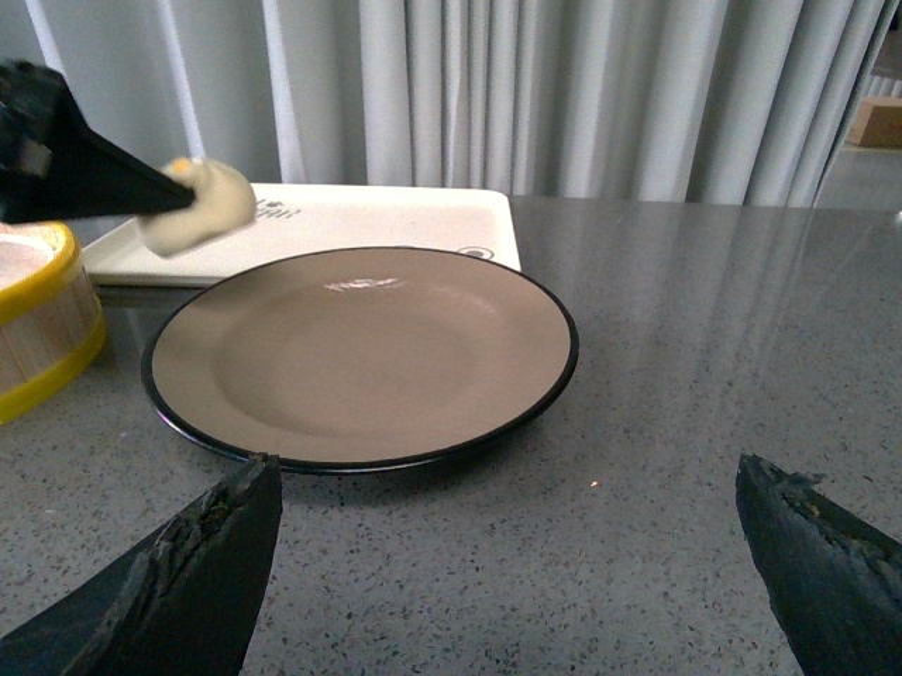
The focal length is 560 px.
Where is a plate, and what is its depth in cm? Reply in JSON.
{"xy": [368, 354], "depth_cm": 35.0}
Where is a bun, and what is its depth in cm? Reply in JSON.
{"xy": [199, 204], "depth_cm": 28.5}
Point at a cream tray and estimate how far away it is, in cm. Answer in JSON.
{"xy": [382, 217], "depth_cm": 62.6}
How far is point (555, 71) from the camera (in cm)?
65.5
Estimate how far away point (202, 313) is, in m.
0.33
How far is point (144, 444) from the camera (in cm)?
29.7
